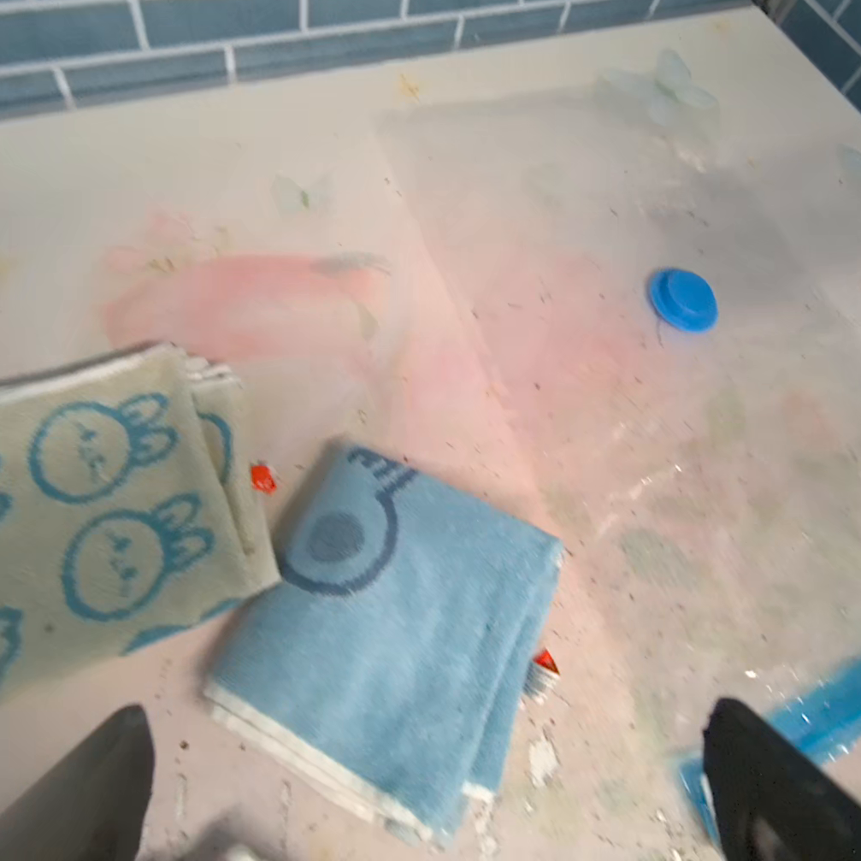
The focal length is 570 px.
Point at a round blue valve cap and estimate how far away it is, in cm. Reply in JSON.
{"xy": [682, 296], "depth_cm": 42.1}
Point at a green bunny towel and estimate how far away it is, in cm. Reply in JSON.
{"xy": [90, 460], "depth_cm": 28.6}
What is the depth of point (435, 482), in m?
0.302
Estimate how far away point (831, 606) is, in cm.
34.6
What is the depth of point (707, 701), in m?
0.308
